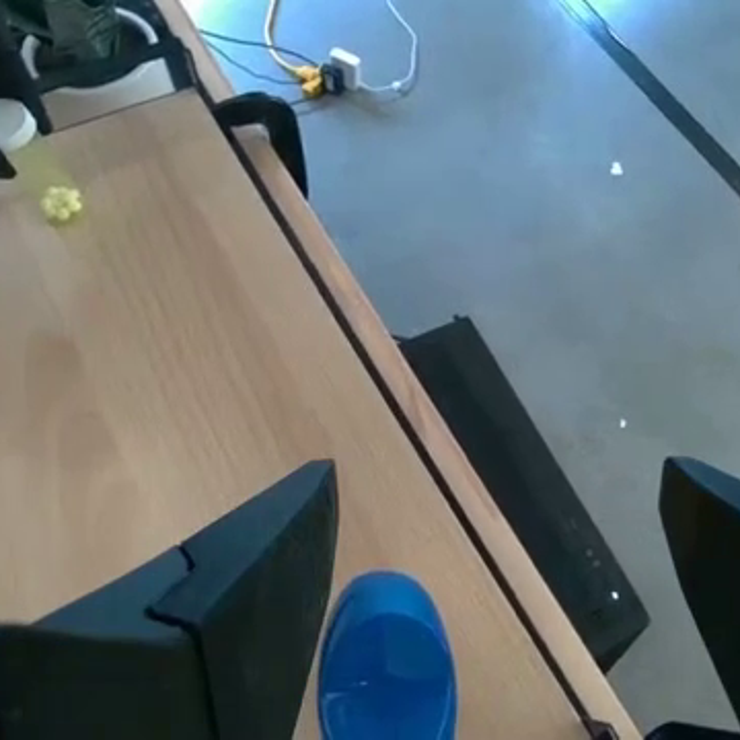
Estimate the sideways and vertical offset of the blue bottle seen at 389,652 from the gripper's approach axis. 1.1 inches left, then 3.4 inches down
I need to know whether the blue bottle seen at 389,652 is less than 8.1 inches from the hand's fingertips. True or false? true
